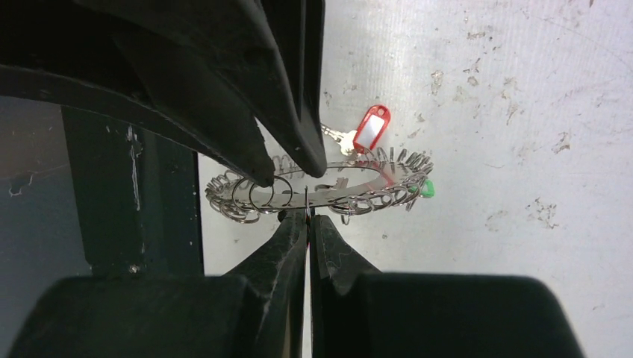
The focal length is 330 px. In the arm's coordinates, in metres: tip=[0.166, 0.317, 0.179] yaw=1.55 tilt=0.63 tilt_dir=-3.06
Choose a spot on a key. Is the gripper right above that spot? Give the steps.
Key: at (343, 138)
Going straight down, the gripper lands at: (322, 153)
Offset right in the image ≈ 0.020 m
Offset up in the image ≈ 0.015 m
Image right, in the arm's axes = (cos(yaw), sin(yaw)) = (cos(1.55), sin(1.55)) = (0.021, 1.000)
Image up, in the arm's axes = (-sin(yaw), cos(yaw)) = (-1.000, 0.021)
Move = offset right * image right + offset up * image up = 0.020 * (0.021, 1.000) + 0.015 * (-1.000, 0.021) = (-0.015, 0.020) m
Goal = tip + move = (0.166, 0.317) + (-0.015, 0.020) = (0.151, 0.337) m
Length of the move = sqrt((-0.015)^2 + 0.020^2) = 0.025 m
Lined up (within 0.02 m)? 0.025 >= 0.02, so no
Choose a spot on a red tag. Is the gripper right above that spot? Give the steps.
Red tag: at (372, 127)
Going straight down, the gripper lands at: (322, 153)
Offset right in the image ≈ 0.046 m
Offset up in the image ≈ 0.026 m
Image right, in the arm's axes = (cos(yaw), sin(yaw)) = (cos(1.55), sin(1.55)) = (0.021, 1.000)
Image up, in the arm's axes = (-sin(yaw), cos(yaw)) = (-1.000, 0.021)
Move = offset right * image right + offset up * image up = 0.046 * (0.021, 1.000) + 0.026 * (-1.000, 0.021) = (-0.025, 0.047) m
Goal = tip + move = (0.166, 0.317) + (-0.025, 0.047) = (0.141, 0.364) m
Length of the move = sqrt((-0.025)^2 + 0.047^2) = 0.053 m
Lined up (within 0.02 m)? 0.053 >= 0.02, so no
